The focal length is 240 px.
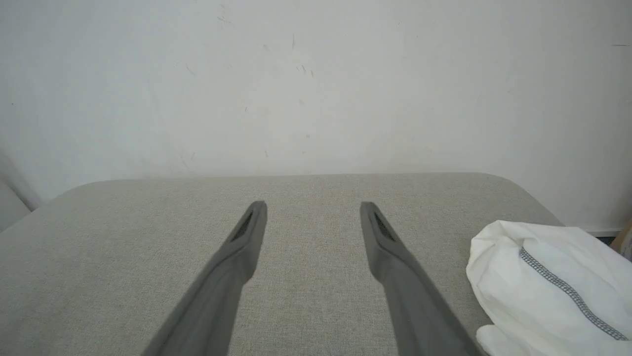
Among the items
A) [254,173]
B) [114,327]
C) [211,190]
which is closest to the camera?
[114,327]

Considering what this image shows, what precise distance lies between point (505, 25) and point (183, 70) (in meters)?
0.718

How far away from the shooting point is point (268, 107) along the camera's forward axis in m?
0.606

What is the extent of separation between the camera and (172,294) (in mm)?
284

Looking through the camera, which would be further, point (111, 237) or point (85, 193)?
point (85, 193)

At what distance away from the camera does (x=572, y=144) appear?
57.3 centimetres

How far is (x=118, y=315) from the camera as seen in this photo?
10.63 inches

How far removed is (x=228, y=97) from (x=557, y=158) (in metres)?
0.845

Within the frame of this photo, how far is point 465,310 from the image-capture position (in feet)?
0.811

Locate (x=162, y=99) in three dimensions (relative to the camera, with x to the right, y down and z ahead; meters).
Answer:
(-0.393, -0.202, 0.623)

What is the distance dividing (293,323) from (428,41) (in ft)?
1.868

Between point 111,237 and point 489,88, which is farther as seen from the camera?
point 489,88

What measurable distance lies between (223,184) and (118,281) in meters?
0.242

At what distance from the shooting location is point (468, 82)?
20.97 inches

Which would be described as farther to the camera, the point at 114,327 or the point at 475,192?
the point at 475,192

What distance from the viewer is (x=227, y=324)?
6.8 centimetres

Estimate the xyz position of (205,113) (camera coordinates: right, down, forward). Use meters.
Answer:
(-0.285, -0.166, 0.631)

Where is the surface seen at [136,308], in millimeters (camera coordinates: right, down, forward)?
(-206, 152, 275)

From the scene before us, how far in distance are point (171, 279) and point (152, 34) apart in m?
0.559

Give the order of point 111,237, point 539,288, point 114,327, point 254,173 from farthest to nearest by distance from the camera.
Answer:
1. point 254,173
2. point 111,237
3. point 114,327
4. point 539,288

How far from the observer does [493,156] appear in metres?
0.607

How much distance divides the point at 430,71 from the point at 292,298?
53.1cm

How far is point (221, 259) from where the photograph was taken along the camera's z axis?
0.257 feet
